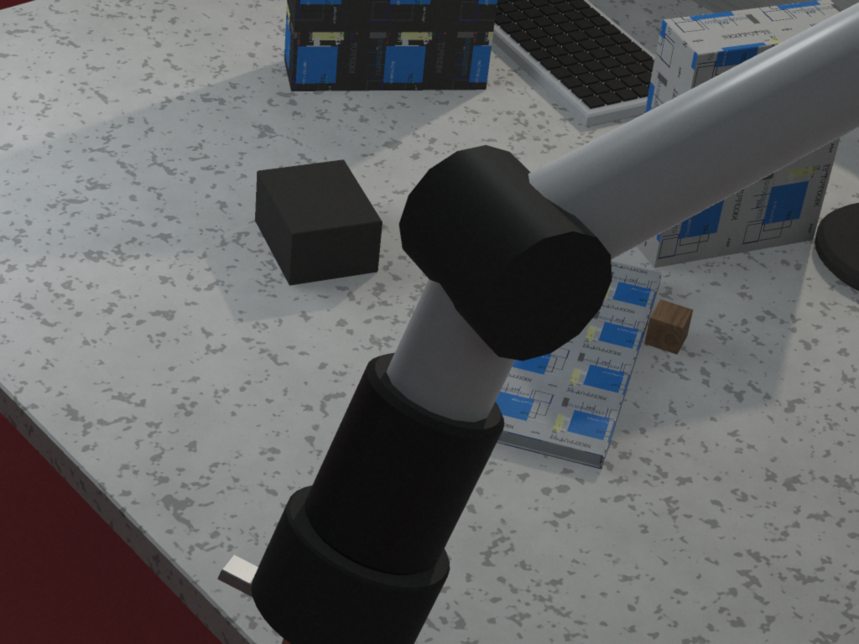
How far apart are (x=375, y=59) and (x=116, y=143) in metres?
0.262

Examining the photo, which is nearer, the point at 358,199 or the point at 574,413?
the point at 574,413

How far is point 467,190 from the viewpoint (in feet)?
2.502

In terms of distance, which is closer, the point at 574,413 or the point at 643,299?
the point at 574,413

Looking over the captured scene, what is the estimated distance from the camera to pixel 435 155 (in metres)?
1.686

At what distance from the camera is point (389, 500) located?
78.9 centimetres

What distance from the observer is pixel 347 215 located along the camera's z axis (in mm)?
1505

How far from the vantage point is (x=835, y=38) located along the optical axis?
79.3 cm

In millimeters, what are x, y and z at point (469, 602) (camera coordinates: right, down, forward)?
(27, 189, 1245)

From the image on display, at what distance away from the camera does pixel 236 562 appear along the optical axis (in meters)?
0.856

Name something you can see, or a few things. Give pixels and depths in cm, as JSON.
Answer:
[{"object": "box", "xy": [317, 221], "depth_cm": 149.3}]

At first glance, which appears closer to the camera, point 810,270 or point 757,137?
point 757,137

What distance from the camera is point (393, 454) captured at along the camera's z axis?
782 mm

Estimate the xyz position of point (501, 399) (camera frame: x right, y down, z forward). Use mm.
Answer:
(54, 59, 1397)

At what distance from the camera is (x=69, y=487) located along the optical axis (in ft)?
7.249

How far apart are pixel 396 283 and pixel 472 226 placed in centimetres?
77.5

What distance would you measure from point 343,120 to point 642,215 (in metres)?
0.976

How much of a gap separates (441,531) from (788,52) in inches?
10.04
